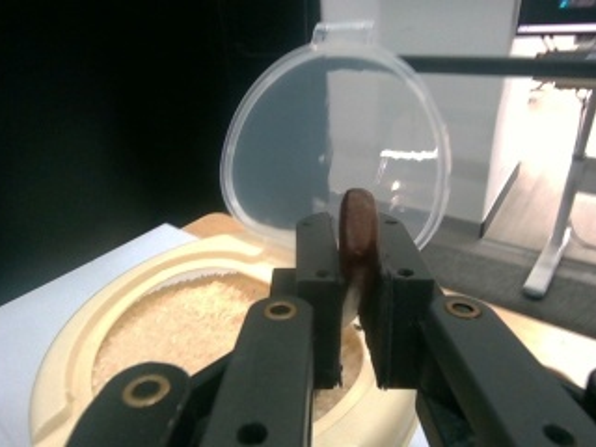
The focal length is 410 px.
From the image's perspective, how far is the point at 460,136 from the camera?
5.188 feet

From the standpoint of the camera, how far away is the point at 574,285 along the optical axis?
144.3cm

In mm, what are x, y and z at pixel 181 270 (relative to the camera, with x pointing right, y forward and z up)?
(-79, 277, -32)

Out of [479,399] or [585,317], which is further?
[585,317]

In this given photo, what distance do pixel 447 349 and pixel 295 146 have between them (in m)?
0.217

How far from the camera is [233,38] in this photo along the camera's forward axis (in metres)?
1.342

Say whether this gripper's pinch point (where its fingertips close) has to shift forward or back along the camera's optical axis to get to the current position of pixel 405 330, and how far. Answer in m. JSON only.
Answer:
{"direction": "back", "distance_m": 0.034}

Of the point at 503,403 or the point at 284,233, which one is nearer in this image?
the point at 503,403

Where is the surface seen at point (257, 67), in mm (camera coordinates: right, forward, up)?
(-134, 1366, 525)

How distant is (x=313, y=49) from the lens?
249 mm

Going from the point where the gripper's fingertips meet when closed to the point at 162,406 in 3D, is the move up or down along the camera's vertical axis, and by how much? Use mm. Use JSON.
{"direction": "down", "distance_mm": 18}

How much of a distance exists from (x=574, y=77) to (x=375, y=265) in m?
1.106

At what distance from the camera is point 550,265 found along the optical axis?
1.549 m

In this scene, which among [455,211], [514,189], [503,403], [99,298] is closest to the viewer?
[503,403]

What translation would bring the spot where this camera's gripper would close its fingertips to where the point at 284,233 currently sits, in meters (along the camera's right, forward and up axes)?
(-0.022, 0.162, 0.000)

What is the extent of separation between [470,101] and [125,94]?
119.6cm

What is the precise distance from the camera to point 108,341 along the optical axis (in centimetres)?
22.5

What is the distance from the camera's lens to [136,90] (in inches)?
47.99

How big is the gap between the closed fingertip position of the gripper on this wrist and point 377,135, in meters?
0.133

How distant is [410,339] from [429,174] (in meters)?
0.145

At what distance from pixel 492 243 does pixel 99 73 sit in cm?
160.6

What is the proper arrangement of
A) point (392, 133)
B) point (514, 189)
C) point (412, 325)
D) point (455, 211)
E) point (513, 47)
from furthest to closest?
point (514, 189), point (455, 211), point (513, 47), point (392, 133), point (412, 325)

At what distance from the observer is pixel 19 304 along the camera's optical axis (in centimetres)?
49.4

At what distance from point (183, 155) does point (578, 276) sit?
1.517 meters

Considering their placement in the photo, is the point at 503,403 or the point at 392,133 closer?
the point at 503,403

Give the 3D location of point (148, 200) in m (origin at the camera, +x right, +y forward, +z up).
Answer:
(-0.497, 1.359, 0.078)

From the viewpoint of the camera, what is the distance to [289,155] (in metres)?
0.269
